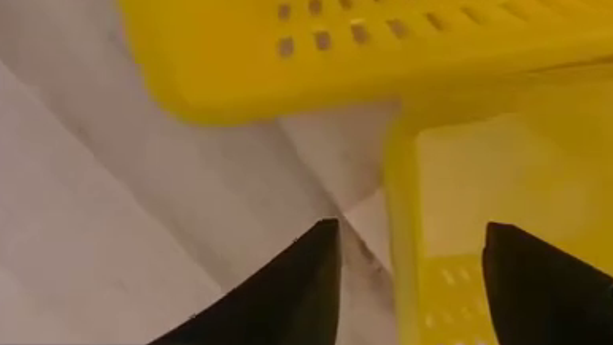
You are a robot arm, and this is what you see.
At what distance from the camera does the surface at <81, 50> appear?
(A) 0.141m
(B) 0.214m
A
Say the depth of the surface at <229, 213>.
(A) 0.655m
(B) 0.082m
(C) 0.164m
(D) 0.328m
C
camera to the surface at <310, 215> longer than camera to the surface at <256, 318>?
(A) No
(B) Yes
B
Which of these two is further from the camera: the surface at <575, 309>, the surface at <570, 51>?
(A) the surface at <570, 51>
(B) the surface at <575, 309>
A
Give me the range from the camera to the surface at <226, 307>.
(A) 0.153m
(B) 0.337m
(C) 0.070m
C
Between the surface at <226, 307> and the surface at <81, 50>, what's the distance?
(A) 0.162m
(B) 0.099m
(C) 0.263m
B
